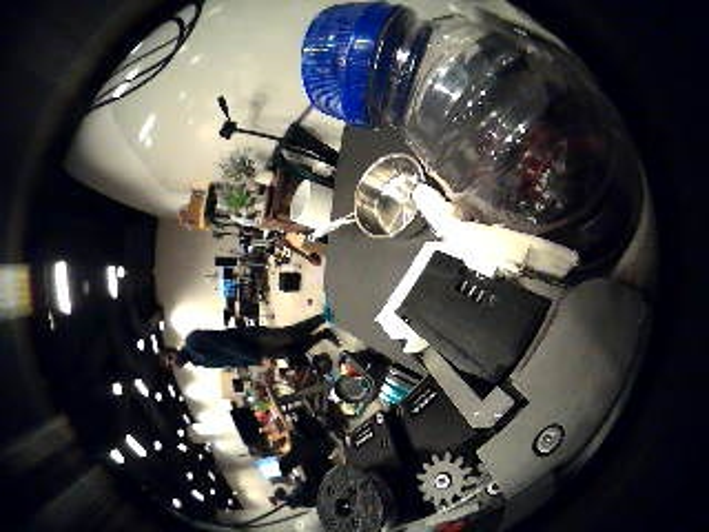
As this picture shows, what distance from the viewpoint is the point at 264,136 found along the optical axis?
25.03 inches

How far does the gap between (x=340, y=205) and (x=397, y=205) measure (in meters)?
0.265

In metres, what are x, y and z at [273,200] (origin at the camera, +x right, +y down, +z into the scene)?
(-0.564, -0.447, 1.122)

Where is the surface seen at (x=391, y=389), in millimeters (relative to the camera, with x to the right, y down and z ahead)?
(124, 405, 464)

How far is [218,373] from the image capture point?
4.216m

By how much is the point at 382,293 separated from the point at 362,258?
119 mm

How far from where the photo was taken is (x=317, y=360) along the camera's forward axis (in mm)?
2128

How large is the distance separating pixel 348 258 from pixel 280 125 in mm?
844

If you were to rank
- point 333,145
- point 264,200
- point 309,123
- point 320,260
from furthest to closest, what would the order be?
point 320,260 > point 264,200 > point 333,145 > point 309,123

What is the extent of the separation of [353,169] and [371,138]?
0.122 metres

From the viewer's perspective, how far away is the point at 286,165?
1.012m

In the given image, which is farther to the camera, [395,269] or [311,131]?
[311,131]

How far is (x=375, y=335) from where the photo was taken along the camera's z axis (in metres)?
0.422

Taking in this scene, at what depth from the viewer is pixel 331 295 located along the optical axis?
1.910ft

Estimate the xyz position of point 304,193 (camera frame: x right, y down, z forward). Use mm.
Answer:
(-330, -477, 1116)

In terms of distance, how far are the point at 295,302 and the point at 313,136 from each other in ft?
8.769

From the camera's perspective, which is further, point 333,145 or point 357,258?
point 333,145

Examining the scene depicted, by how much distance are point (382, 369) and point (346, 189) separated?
131.5 cm

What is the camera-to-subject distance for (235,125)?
22.70 inches

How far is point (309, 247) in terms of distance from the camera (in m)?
1.818

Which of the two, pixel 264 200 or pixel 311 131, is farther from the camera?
pixel 264 200

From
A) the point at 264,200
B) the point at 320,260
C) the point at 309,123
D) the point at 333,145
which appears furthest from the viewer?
the point at 320,260

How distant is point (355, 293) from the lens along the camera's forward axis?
493 mm
